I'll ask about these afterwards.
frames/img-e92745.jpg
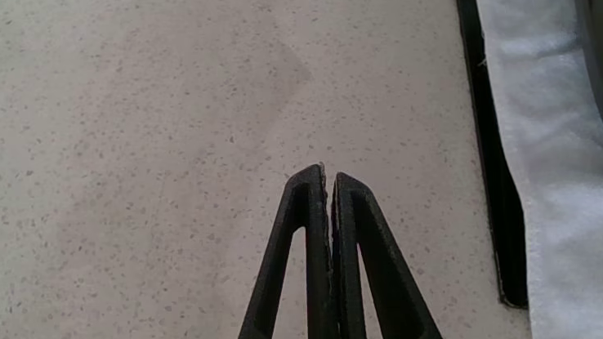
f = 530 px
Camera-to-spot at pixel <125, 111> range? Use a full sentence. The distance from the camera to the spot at pixel <125, 111> comes out to 15.2 inches.
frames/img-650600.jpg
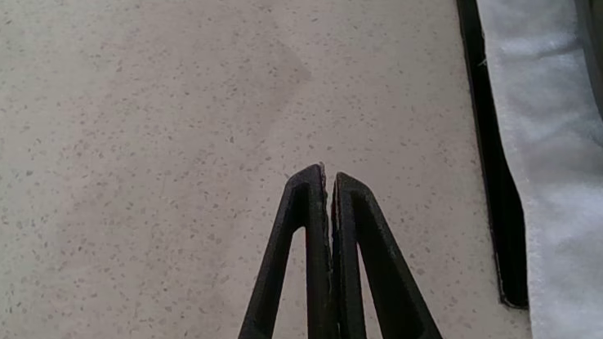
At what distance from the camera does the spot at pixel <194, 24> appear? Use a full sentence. The range from the camera to the spot at pixel <194, 24> is 17.2 inches.
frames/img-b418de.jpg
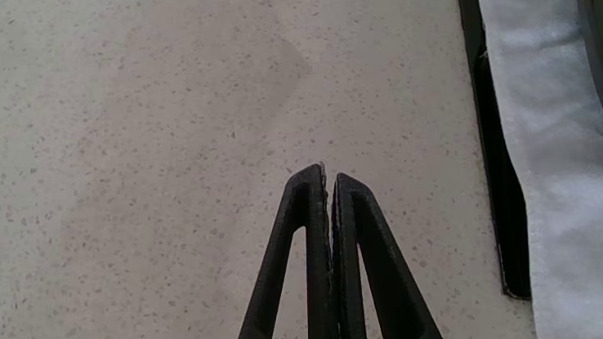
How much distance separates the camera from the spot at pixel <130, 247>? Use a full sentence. From the look of it, the spot at pixel <130, 247> is 12.9 inches from the camera.
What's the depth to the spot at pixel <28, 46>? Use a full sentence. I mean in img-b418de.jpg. From the look of it, the spot at pixel <28, 46> is 16.6 inches from the camera.
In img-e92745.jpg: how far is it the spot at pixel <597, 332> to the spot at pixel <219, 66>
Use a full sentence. From the spot at pixel <597, 332> to the spot at pixel <219, 66> it is 12.2 inches.
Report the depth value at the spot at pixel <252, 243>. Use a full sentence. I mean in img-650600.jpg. The spot at pixel <252, 243> lies at roughly 13.0 inches from the camera.
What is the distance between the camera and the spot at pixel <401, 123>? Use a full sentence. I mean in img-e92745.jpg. The depth of the spot at pixel <401, 123> is 15.3 inches.
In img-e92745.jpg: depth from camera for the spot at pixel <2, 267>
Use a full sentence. The spot at pixel <2, 267> is at a depth of 12.4 inches.
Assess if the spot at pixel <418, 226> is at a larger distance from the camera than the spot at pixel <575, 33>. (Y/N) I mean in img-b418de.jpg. N
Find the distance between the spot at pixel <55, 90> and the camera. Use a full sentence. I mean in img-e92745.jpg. The image puts the spot at pixel <55, 90> at a depth of 15.5 inches.
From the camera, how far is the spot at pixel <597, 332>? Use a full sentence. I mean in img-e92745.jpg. The spot at pixel <597, 332> sits 12.0 inches from the camera.
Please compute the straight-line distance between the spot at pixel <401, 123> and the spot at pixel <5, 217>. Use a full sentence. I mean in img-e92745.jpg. A straight line from the spot at pixel <401, 123> to the spot at pixel <5, 217> would be 10.9 inches long.
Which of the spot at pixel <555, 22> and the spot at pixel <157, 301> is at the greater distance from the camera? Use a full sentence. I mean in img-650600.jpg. Ranking the spot at pixel <555, 22> and the spot at pixel <157, 301> by depth, the farther comes out as the spot at pixel <555, 22>.
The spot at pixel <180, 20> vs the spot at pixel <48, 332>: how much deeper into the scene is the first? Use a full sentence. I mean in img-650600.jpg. With the spot at pixel <48, 332> set to zero depth, the spot at pixel <180, 20> sits at 5.7 inches.
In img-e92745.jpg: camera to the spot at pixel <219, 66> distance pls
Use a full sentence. Looking through the camera, the spot at pixel <219, 66> is about 16.3 inches away.
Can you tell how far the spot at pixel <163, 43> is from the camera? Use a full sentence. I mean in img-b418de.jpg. Relative to the camera, the spot at pixel <163, 43> sits at a depth of 16.7 inches.
